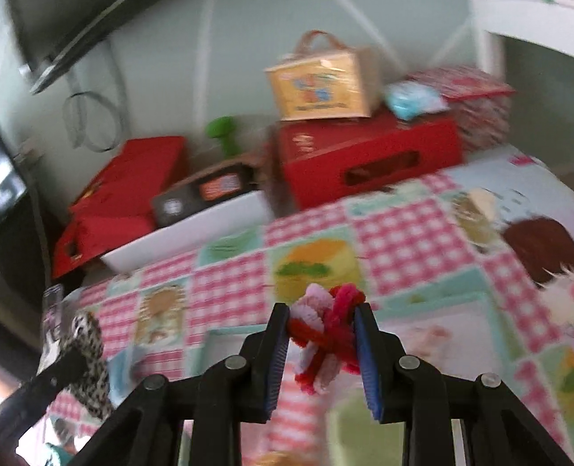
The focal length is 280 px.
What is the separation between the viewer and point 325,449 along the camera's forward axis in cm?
17.6

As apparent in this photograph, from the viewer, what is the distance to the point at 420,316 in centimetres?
22.4

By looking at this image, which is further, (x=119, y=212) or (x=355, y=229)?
(x=119, y=212)

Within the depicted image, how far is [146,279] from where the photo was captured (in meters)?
0.437

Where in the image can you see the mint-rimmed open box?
(438, 304)

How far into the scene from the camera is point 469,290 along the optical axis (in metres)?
0.230

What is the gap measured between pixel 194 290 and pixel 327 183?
0.905ft

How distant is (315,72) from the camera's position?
17.92 inches

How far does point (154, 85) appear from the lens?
22.52 inches

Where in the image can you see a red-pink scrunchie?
[327,335]

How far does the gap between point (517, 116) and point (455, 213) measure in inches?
27.00

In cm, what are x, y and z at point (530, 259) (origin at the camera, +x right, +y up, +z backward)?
(26.6, -2.8, -21.3)

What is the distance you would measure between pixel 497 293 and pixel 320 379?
0.228 m

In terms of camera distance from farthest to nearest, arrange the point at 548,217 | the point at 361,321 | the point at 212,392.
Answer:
the point at 548,217 > the point at 361,321 > the point at 212,392

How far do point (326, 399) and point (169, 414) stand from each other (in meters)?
0.193

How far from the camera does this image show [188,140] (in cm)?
67.9

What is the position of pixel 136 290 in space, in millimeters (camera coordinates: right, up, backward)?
(-271, -99, -430)

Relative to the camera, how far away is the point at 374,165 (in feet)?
1.466
